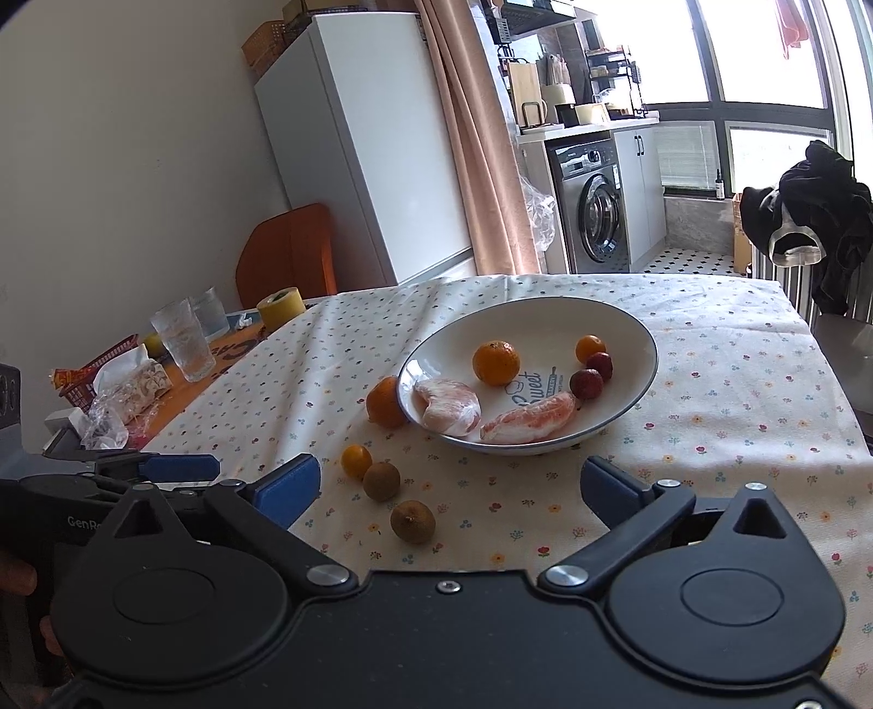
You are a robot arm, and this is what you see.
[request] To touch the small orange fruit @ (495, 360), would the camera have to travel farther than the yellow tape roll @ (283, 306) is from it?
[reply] no
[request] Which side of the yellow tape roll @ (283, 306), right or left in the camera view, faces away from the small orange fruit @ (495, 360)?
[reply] left
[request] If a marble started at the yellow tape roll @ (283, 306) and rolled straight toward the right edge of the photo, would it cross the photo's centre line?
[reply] yes
